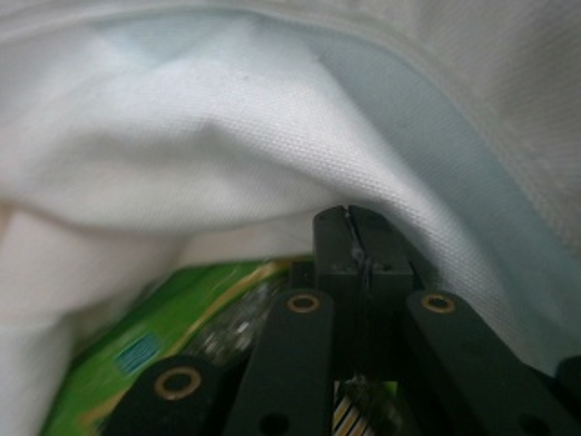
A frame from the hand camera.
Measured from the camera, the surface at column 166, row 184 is 9 cm away.
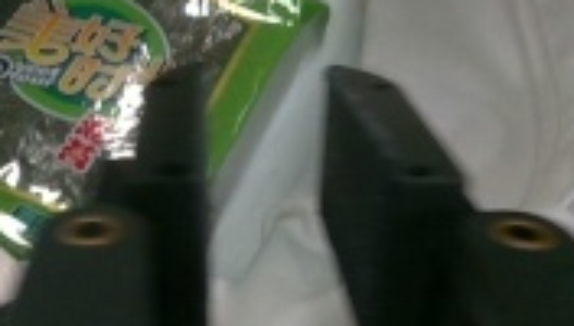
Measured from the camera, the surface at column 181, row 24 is 23 cm away.
